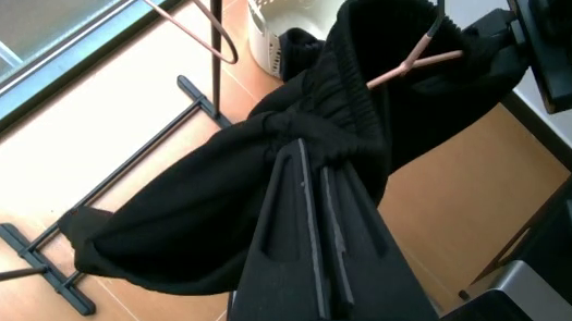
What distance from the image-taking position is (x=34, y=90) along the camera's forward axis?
117.3cm

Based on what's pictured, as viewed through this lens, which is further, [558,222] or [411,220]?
[411,220]

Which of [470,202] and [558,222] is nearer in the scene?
[558,222]

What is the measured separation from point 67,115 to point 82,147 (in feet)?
0.418

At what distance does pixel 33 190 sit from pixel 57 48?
0.488 meters

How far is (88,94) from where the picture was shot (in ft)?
4.116

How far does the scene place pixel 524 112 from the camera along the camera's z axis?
1.511 m

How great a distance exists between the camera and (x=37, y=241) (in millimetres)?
1100

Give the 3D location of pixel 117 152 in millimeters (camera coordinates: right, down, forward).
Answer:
(-583, -26, 1223)

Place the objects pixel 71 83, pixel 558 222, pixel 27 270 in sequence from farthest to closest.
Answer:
pixel 71 83 > pixel 27 270 > pixel 558 222

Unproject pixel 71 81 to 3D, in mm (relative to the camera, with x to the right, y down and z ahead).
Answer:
(-760, -282, 1255)

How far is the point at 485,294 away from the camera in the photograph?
43.3 cm

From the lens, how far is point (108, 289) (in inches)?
44.19

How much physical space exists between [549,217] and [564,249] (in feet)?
0.143

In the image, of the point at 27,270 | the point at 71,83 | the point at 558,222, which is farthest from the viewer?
the point at 71,83

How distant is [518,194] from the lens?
147.1cm

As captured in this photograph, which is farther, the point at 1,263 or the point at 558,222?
the point at 1,263

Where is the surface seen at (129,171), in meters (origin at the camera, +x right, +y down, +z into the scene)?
(-0.539, 0.037, 1.216)

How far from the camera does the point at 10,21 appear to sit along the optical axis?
1.019m

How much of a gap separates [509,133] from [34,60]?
185.2 cm

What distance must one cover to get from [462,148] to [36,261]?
5.254ft

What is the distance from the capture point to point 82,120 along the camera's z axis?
4.033ft

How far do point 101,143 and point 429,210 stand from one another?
1.237m
